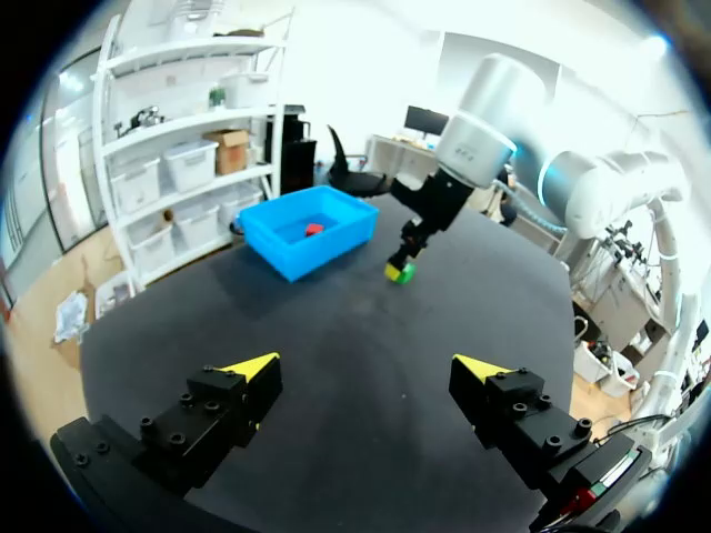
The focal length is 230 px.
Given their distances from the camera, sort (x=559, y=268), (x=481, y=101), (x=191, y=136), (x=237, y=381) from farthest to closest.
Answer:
(x=191, y=136) → (x=559, y=268) → (x=481, y=101) → (x=237, y=381)

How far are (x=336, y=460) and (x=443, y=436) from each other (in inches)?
4.96

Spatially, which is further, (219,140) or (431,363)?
(219,140)

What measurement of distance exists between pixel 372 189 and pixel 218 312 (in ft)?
4.915

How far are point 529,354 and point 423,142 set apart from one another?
288.4 cm

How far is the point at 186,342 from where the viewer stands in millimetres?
235

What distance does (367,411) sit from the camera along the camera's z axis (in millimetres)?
231

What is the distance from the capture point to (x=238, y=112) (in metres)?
0.977

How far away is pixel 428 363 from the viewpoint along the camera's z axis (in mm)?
295

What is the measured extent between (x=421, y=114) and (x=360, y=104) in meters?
0.978

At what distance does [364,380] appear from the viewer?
0.261 m

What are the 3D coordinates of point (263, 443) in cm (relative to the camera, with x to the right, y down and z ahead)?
(-10.5, 17.7, 17.6)

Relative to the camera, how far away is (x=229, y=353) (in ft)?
0.805

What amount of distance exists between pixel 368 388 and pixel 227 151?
1410 millimetres

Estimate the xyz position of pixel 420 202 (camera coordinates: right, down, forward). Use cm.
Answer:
(7.8, -9.9, 31.8)

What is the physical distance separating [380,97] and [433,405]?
312.9 centimetres

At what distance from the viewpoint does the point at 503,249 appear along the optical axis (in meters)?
0.622

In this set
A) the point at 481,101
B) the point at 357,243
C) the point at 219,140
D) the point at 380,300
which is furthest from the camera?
the point at 219,140

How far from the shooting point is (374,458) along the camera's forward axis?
0.189 meters

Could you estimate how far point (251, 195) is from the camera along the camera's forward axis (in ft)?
4.591

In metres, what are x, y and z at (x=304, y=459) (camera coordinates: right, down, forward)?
(-0.061, 0.189, 0.175)

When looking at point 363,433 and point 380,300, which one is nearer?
point 363,433
